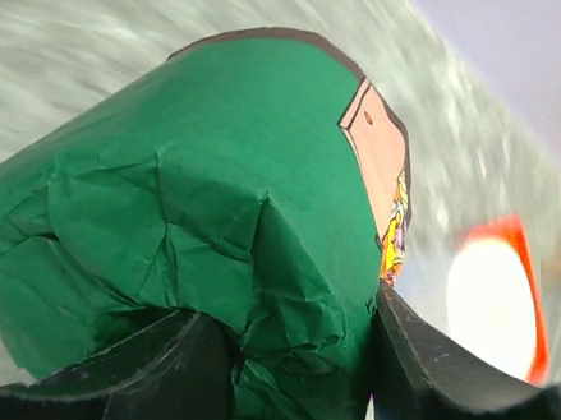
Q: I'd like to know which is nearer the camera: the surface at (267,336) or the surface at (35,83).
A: surface at (267,336)
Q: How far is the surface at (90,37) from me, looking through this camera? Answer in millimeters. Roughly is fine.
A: 328
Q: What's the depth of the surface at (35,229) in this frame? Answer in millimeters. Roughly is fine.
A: 115
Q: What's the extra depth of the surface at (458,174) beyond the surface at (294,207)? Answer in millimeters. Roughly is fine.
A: 415
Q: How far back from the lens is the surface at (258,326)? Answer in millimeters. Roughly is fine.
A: 111
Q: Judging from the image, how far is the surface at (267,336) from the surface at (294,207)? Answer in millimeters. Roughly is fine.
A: 30
